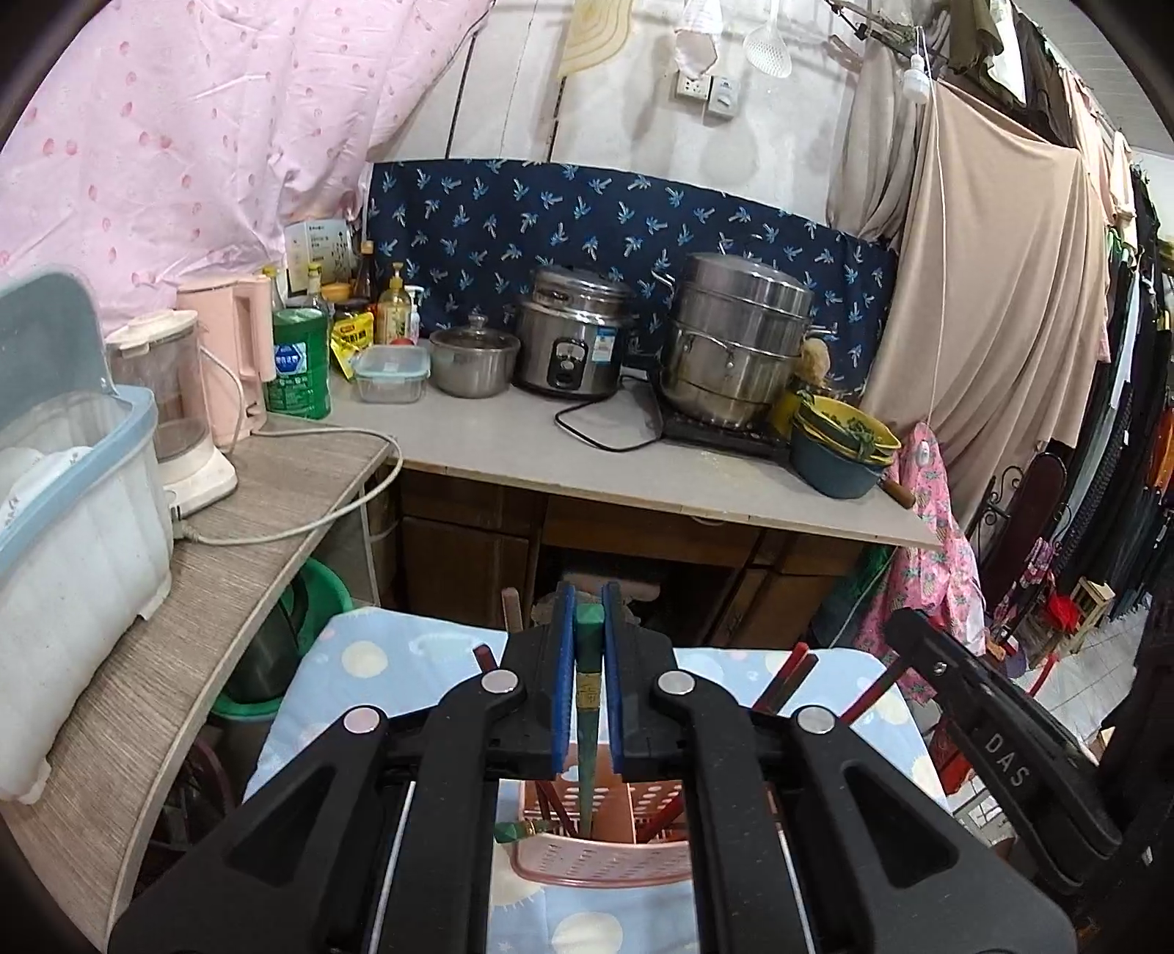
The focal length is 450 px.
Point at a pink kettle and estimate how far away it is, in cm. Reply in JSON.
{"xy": [235, 344], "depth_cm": 46.1}
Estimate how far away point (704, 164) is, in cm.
98.5
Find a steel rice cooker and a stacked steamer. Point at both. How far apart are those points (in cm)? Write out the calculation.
Steel rice cooker: at (573, 335), depth ≈ 86.0 cm
Stacked steamer: at (734, 340), depth ≈ 75.8 cm
Offset across the image ≈ 29.3 cm
Depth offset = 86.0 − 75.8 = 10.2 cm
Total distance = √(offset across the image² + depth offset²) = √(29.3² + 10.2²) = 31.0 cm
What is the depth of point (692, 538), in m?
0.838
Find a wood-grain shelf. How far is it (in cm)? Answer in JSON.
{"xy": [219, 579], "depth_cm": 32.9}
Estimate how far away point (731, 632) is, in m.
1.027
